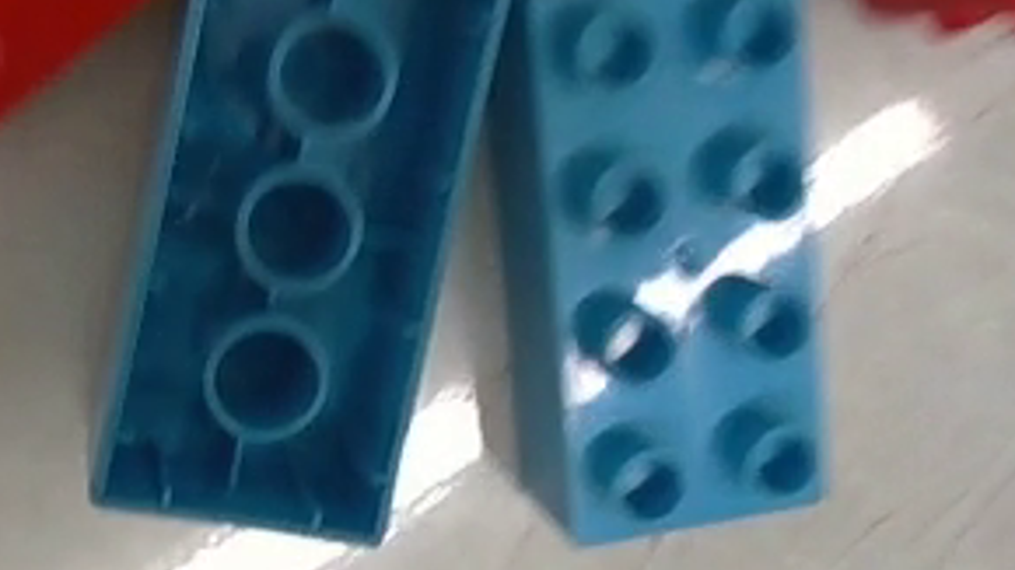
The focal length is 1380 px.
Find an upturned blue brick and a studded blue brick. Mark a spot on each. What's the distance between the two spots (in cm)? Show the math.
Upturned blue brick: pixel (285, 267), depth: about 14.3 cm
Studded blue brick: pixel (670, 250), depth: about 15.2 cm
Gap in the image plane: about 4.2 cm
Depth gap = 15.2 - 14.3 = 0.9 cm
Total distance = sqrt(gap in the image plane^2 + depth gap^2) = sqrt(4.2^2 + 0.9^2) = 4.3 cm
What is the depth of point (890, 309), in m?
0.18
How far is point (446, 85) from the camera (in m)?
0.14
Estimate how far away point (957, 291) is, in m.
0.18
